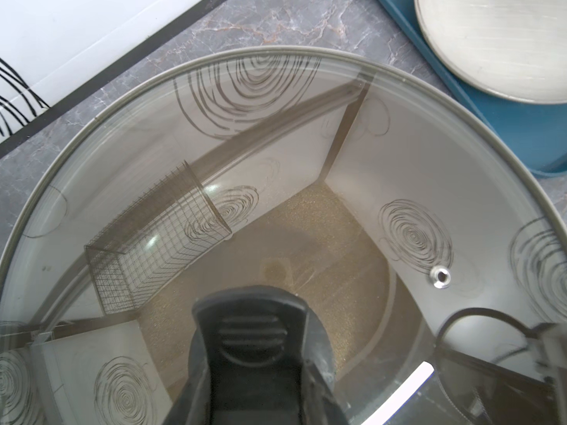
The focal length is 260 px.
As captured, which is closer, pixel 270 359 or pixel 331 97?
pixel 270 359

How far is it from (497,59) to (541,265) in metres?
0.201

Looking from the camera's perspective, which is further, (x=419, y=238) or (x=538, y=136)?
(x=538, y=136)

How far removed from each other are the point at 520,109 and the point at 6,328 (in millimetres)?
424

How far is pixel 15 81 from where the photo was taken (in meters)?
0.251

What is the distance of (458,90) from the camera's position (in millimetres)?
262

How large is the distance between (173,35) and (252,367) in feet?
1.090

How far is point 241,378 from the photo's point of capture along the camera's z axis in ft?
0.253

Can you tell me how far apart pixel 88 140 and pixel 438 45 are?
0.297m

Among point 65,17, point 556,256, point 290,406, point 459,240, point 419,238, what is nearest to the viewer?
point 290,406

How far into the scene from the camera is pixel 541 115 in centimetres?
26.5

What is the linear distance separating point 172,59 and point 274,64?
18.3 cm

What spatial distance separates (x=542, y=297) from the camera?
0.153 metres

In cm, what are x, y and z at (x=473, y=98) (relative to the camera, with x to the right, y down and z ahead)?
(17.3, -9.8, 26.5)

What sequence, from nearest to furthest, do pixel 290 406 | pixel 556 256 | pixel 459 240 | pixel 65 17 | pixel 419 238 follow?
pixel 290 406
pixel 556 256
pixel 459 240
pixel 419 238
pixel 65 17

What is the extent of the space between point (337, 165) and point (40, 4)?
304 mm

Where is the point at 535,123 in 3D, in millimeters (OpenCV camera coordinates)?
(225, -75, 264)

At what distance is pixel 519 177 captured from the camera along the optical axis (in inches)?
5.82

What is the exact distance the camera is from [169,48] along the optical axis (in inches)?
10.95

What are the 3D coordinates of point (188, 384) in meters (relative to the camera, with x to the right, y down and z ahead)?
(-0.027, 0.045, 0.068)

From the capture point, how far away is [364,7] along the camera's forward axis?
0.950ft

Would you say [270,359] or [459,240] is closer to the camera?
[270,359]

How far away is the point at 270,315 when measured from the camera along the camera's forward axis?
0.079 meters
